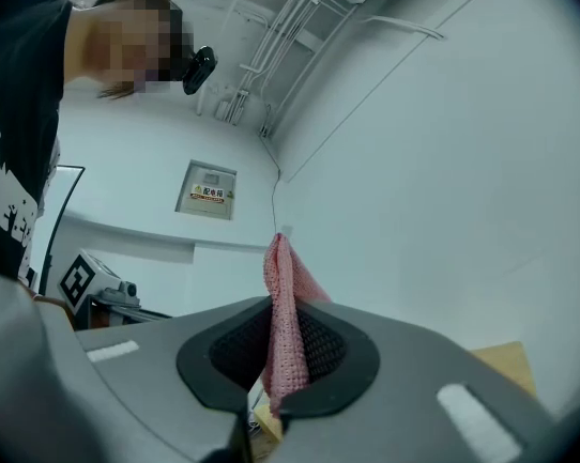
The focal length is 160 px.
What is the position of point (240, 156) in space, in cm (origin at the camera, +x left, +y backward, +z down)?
(53.4, -157.4, -80.4)

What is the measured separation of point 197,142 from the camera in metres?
1.340

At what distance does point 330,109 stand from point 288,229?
3.562ft

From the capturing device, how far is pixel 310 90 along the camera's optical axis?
1.347 metres

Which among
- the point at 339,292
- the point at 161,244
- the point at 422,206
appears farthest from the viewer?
the point at 161,244

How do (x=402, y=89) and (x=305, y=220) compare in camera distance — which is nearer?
(x=402, y=89)

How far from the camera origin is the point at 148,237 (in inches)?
38.24

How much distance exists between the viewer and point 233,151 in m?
1.553

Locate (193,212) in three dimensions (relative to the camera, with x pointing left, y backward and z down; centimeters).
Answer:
(77.6, -116.1, -14.5)

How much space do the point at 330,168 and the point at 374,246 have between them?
0.628 metres

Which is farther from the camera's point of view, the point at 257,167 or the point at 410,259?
the point at 257,167

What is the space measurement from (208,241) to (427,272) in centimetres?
130.0

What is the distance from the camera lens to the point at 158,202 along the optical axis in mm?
994

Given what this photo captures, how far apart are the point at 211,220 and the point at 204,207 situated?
144 millimetres

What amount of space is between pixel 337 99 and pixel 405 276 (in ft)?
4.335

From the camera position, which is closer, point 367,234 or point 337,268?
point 367,234

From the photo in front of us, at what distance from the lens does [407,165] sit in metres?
0.634

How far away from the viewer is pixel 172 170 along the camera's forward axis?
44.30 inches

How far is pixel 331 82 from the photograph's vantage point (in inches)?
43.08

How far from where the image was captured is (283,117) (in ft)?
5.532

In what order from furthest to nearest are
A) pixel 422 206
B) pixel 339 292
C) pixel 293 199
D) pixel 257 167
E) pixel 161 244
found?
pixel 257 167, pixel 293 199, pixel 161 244, pixel 339 292, pixel 422 206

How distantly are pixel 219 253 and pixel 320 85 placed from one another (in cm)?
183.0

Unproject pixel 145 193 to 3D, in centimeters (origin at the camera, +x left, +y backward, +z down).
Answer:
(111.1, -94.7, -27.6)
